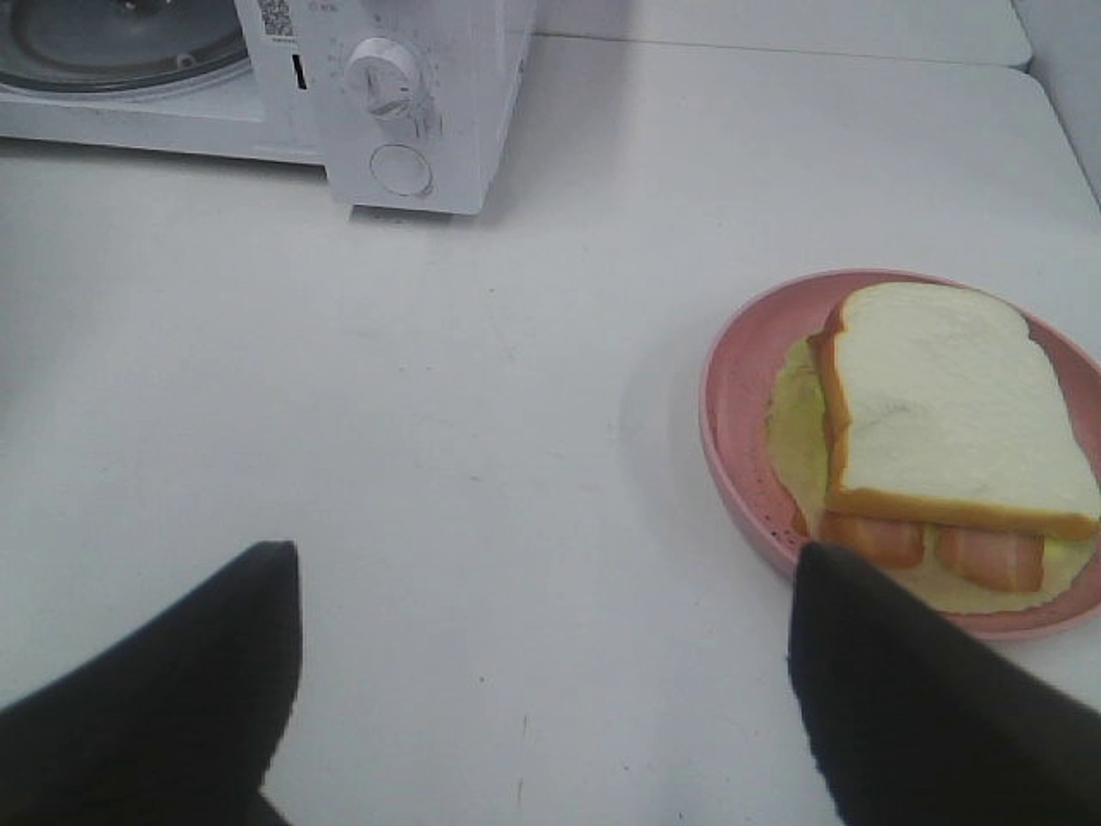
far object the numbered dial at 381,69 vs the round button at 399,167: round button
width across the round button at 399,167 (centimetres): 4
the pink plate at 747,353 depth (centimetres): 45
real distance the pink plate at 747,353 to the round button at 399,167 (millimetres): 226
